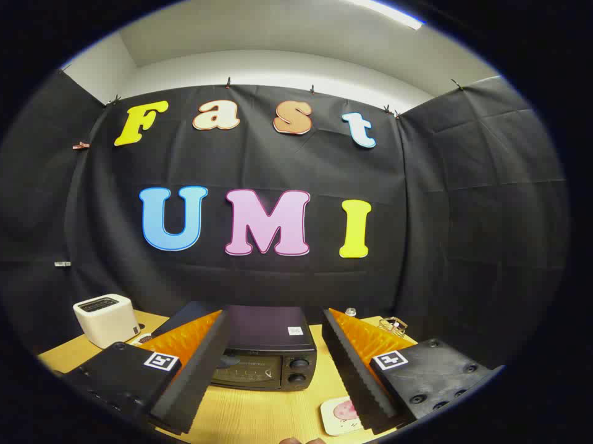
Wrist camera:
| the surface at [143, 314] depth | 61.4 cm. |
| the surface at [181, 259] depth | 76.6 cm. |
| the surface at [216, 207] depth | 83.3 cm. |
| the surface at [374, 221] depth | 101.2 cm. |
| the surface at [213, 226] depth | 82.1 cm. |
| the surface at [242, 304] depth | 80.1 cm. |
